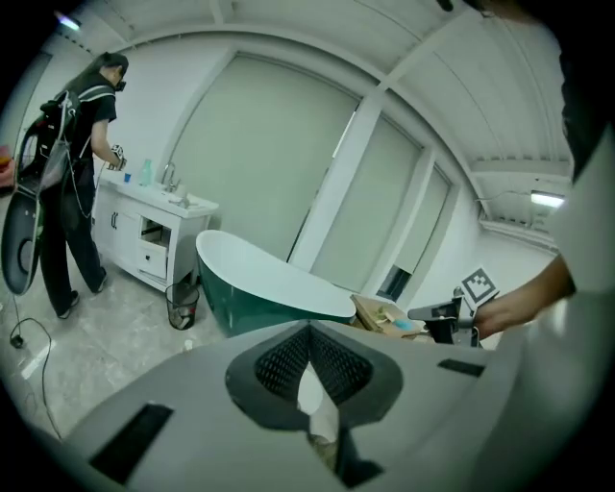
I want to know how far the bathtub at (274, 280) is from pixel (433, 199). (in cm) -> ~259 centimeters
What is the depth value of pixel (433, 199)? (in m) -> ~1.82 meters
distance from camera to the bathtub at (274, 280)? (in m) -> ~1.29 meters
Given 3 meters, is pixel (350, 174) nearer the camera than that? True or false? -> true
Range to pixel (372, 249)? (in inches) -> ~69 inches
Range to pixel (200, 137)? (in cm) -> ~106 centimeters
